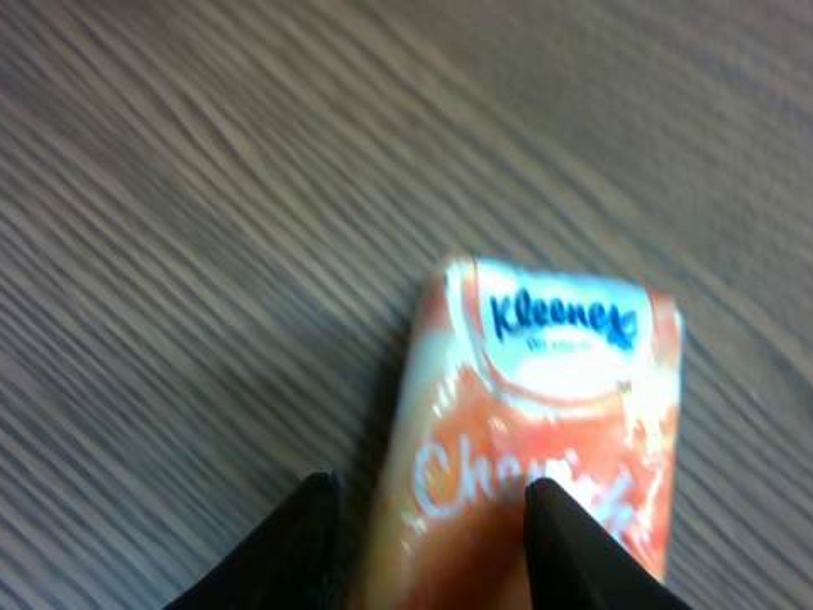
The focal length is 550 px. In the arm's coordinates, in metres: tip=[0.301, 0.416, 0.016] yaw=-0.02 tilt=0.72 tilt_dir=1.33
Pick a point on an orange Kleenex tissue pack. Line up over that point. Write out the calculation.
Orange Kleenex tissue pack: pixel (553, 399)
Spot straight below the gripper: (436, 504)
Gap right in the picture ≈ 0.019 m
Gap up in the picture ≈ 0.017 m
Picture right, in the arm's axes = (cos(yaw), sin(yaw)) = (cos(-0.02), sin(-0.02)) = (1.000, -0.020)
Picture up, in the arm's axes = (-sin(yaw), cos(yaw)) = (0.020, 1.000)
Move = gap right · picture right + gap up · picture up = 0.019 · (1.000, -0.020) + 0.017 · (0.020, 1.000) = (0.019, 0.017) m
Target = tip + move = (0.301, 0.416) + (0.019, 0.017) = (0.320, 0.433) m
Distance to move = √(0.019² + 0.017²) = 0.025 m
Lined up already (within 0.02 m)? 0.025 ≥ 0.02, so no
